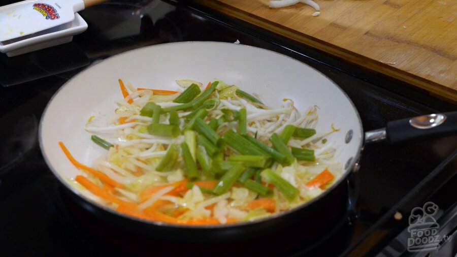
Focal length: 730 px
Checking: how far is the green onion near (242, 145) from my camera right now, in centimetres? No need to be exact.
about 59 centimetres
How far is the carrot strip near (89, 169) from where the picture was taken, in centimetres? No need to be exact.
about 59 centimetres
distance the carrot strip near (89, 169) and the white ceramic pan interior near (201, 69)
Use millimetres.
about 183 millimetres
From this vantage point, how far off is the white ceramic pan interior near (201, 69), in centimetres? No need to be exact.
about 73 centimetres
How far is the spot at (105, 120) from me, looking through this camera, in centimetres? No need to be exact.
about 67 centimetres
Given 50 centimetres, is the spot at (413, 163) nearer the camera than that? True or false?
false
